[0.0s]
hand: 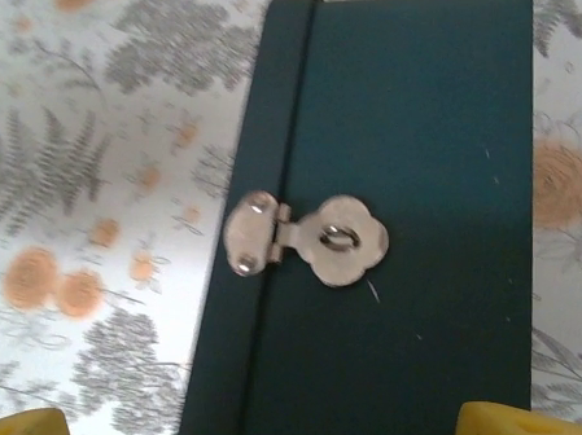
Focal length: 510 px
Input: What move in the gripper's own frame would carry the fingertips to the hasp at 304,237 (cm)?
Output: right 1.1, up 1.8, forward 4.4
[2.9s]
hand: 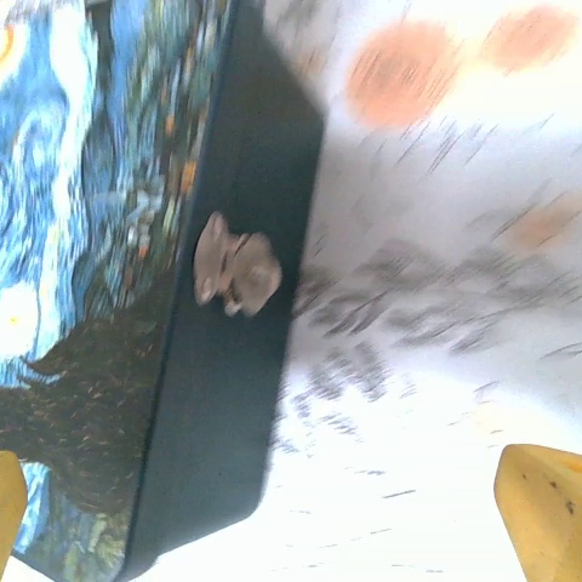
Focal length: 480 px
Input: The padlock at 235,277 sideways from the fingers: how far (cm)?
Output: left 0.6
